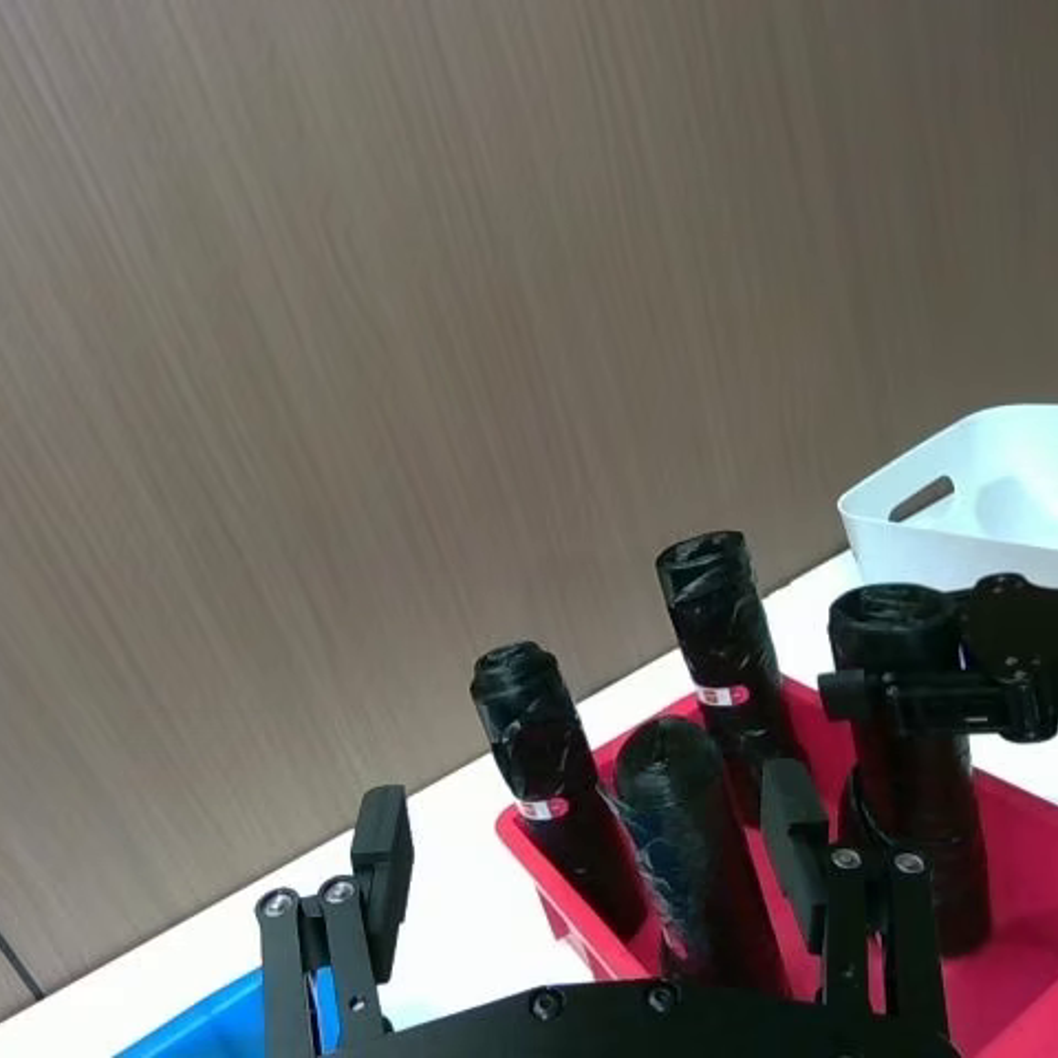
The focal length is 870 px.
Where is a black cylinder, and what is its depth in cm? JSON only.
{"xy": [525, 704], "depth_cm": 38.2}
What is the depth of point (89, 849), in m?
0.513
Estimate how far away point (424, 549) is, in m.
0.575
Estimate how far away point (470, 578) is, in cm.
59.4
